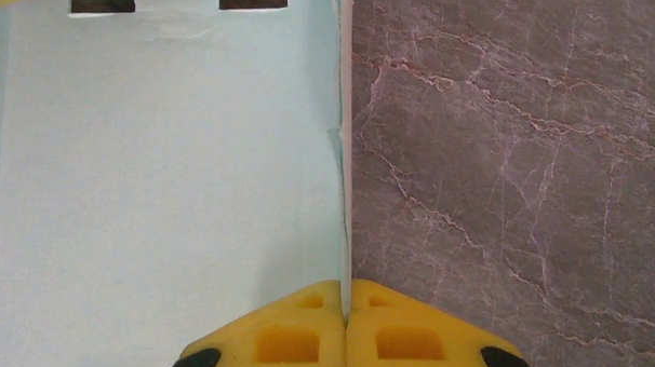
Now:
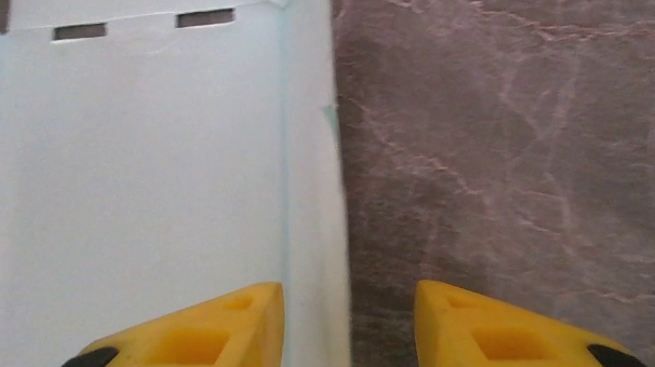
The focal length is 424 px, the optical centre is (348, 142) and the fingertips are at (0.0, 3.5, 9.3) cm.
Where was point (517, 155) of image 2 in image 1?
[510, 219]
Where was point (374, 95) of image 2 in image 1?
[400, 155]
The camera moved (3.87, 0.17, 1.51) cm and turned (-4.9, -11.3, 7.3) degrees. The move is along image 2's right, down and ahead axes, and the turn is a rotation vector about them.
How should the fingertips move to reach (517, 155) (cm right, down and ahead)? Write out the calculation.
Match in image 1: (510, 219)
Lens distortion: small
Without the rotation = (510, 219) rotated by (4.9, 11.3, -7.3) degrees = (620, 159)
Parallax in x = 620 − 517 = 103 px
Pixels from centre = 620 − 348 = 272 px
Depth = (focal length × move right − pixels from centre × move ahead) ÷ parallax = (424 × 3.87 − 272 × 1.51) ÷ 103 = (1640.88 − 410.72) ÷ 103 = 1230.16 ÷ 103 = 11.9 cm
Right of the camera = (x − centre x) × depth ÷ focal length = (517 − 348) × 11.9 ÷ 424 = 4.7 cm
Down from the camera = (y − centre y) × depth ÷ focal length = (155 − 142) × 11.9 ÷ 424 = 0.4 cm
From the fingertips = (right, down, depth) − fingertips = (4.7, 0.4, 11.9) − (0.0, 3.5, 9.3) = (4.7, -3.1, 2.6) cm
Between the fingers? no
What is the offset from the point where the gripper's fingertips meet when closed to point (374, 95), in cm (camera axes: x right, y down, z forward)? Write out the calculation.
Match in image 1: (400, 155)
Lens distortion: small
Without the rotation = (400, 155) rotated by (4.9, 11.3, -7.3) degrees = (487, 106)
Parallax in x = 487 − 374 = 113 px
Pixels from centre = 487 − 348 = 139 px
Depth = (focal length × move right − pixels from centre × move ahead) ÷ parallax = (424 × 3.87 − 139 × 1.51) ÷ 113 = (1640.88 − 209.89) ÷ 113 = 1430.99 ÷ 113 = 12.7 cm
Right of the camera = (x − centre x) × depth ÷ focal length = (374 − 348) × 12.7 ÷ 424 = 0.8 cm
Down from the camera = (y − centre y) × depth ÷ focal length = (95 − 142) × 12.7 ÷ 424 = -1.4 cm
From the fingertips = (right, down, depth) − fingertips = (0.8, -1.4, 12.7) − (0.0, 3.5, 9.3) = (0.8, -4.9, 3.4) cm
Between the fingers? no
